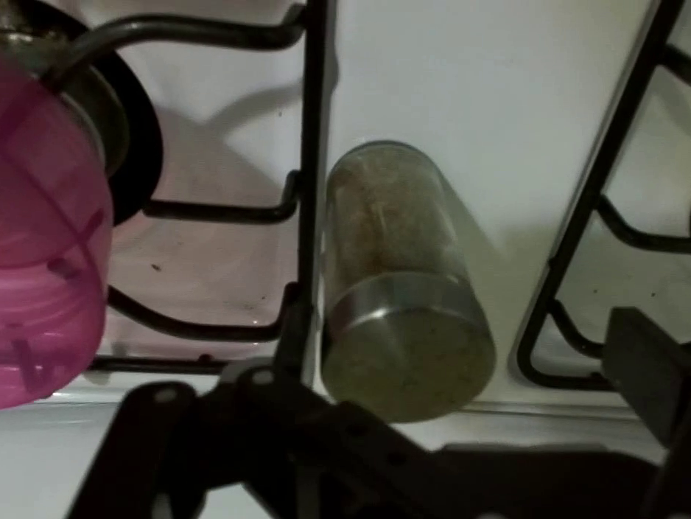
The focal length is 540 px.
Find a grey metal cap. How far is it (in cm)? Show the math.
Location: (409, 352)
Opposite edges: (324, 346), (493, 346)
Apparent size = 493 - 324 = 169 px
True size ≈ 4.2 cm
Depth = focal length × true size / apparent size = 540 × 4.2 / 169 = 13.4 cm
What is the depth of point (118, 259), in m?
0.256
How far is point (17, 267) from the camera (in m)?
0.191
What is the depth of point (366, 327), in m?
0.131
